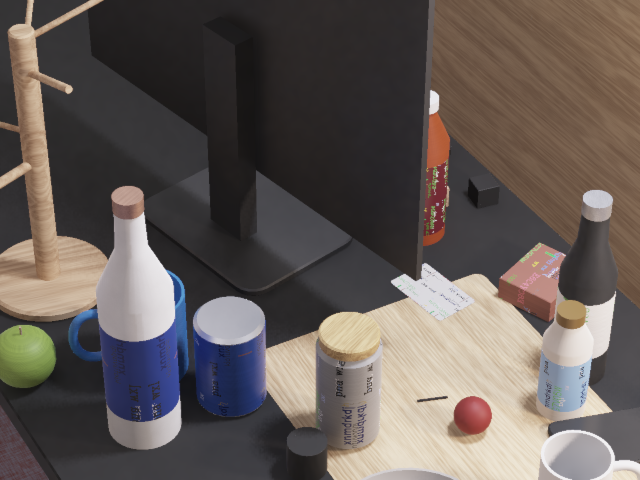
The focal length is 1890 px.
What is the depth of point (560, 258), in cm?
213.2
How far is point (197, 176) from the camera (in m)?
2.281
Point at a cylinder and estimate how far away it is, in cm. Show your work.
Position in the image: (307, 453)
Edge pixels: (287, 453), (327, 453)
Span in pixels = 327 - 287 = 40 px
Actual span ≈ 4.0 cm
Distance = focal length · actual span / span in pixels = 1890 · 4.0 / 40 = 189.0 cm
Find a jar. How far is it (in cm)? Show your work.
Position in the image: (348, 380)
Edge pixels: (347, 448), (350, 312)
Span in pixels = √((350 - 347)² + (448 - 312)²) = 136 px
Actual span ≈ 14.5 cm
Distance = focal length · actual span / span in pixels = 1890 · 14.5 / 136 = 201.5 cm
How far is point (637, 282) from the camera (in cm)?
235.2
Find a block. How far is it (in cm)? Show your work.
Position in the image: (483, 190)
Edge pixels: (468, 194), (499, 186)
Span in pixels = √((499 - 468)² + (194 - 186)²) = 32 px
Actual span ≈ 4.0 cm
Distance = focal length · actual span / span in pixels = 1890 · 4.0 / 32 = 236.2 cm
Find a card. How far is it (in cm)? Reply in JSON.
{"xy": [434, 293], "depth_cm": 212.8}
